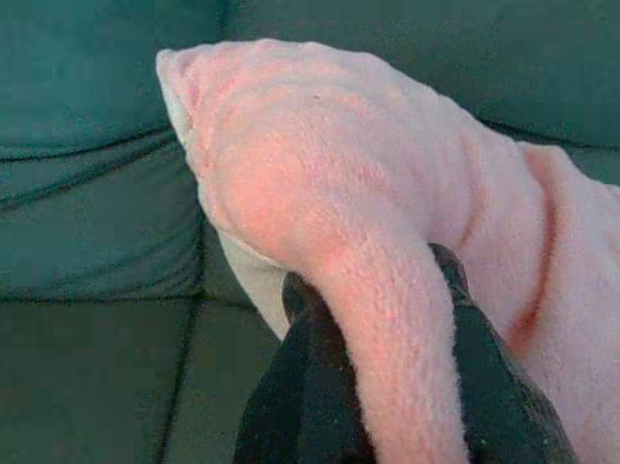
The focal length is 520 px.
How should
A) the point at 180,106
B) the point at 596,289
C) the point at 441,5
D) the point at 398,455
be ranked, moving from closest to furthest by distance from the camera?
1. the point at 398,455
2. the point at 596,289
3. the point at 180,106
4. the point at 441,5

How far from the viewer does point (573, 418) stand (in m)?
0.087

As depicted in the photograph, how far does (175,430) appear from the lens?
418 mm

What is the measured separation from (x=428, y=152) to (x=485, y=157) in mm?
23

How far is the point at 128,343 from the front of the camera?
472 millimetres

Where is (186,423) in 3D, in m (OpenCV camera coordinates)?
(-0.101, 0.157, 0.425)

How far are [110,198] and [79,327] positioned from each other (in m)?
0.121

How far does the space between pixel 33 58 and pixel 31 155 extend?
7.7cm

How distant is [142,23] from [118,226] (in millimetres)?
172

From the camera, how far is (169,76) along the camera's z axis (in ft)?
0.552

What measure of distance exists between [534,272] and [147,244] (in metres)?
0.414

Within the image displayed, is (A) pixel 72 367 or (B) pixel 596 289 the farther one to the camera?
(A) pixel 72 367

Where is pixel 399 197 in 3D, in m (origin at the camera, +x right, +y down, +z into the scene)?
(0.015, -0.006, 0.085)

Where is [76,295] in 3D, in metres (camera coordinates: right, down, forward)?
(-0.210, 0.058, 0.476)

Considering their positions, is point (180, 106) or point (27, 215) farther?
point (27, 215)

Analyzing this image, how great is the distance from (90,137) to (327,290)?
41.9cm

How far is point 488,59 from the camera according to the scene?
1.449 feet

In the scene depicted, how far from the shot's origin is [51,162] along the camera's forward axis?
43.6 cm

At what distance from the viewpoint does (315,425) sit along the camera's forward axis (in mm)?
57

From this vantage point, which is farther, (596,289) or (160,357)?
(160,357)

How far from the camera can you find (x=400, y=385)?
0.189 ft

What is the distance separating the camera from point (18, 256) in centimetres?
45.3

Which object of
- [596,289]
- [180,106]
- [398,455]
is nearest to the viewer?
[398,455]
